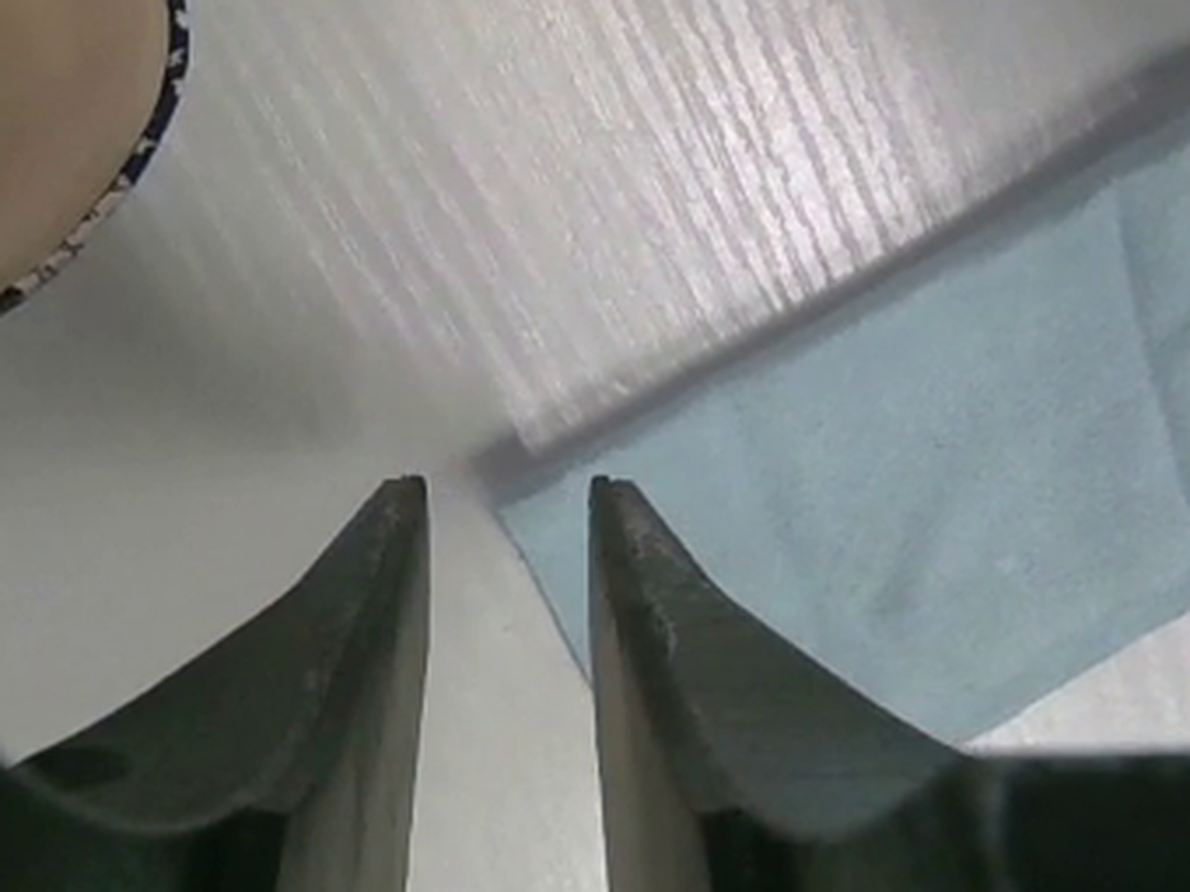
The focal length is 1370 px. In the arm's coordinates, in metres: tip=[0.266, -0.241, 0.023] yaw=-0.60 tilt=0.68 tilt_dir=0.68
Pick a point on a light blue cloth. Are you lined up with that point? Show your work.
Light blue cloth: pixel (1020, 452)
Where the gripper would land if it went straight down: (479, 470)
Error right in the image ≈ 0.073 m
Error up in the image ≈ -0.004 m
Image right, in the arm's axes = (cos(yaw), sin(yaw)) = (cos(-0.60), sin(-0.60)) = (0.825, -0.565)
Image up, in the arm's axes = (-sin(yaw), cos(yaw)) = (0.565, 0.825)
Move = error right × image right + error up × image up = 0.073 × (0.825, -0.565) + (-0.004) × (0.565, 0.825) = (0.058, -0.045) m
Target = tip + move = (0.266, -0.241) + (0.058, -0.045) = (0.324, -0.286) m
Length of the move = √(0.058² + (-0.045)²) = 0.073 m
Lined up (within 0.02 m)? 0.073 ≥ 0.02, so no
